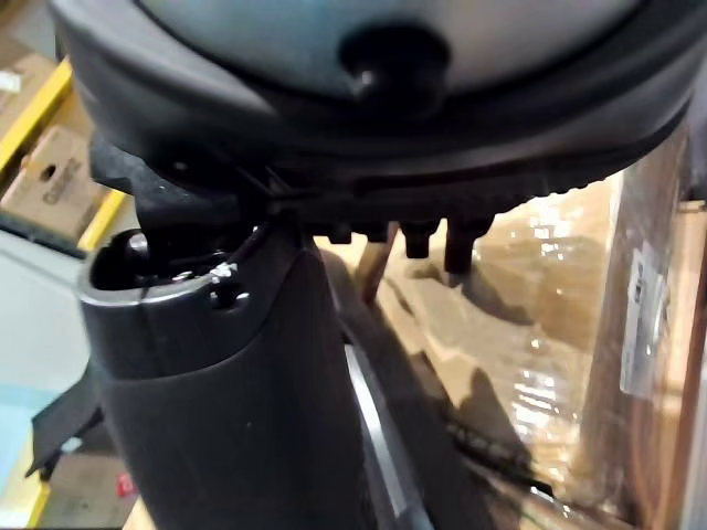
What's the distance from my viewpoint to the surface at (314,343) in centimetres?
7.1
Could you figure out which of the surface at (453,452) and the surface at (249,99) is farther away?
surface at (453,452)
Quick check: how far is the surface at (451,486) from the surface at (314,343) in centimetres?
8.2
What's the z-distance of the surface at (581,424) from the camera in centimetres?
11.4
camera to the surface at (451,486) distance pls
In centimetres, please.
11.3
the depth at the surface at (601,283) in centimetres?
12.5
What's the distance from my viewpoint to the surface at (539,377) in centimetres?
12.8
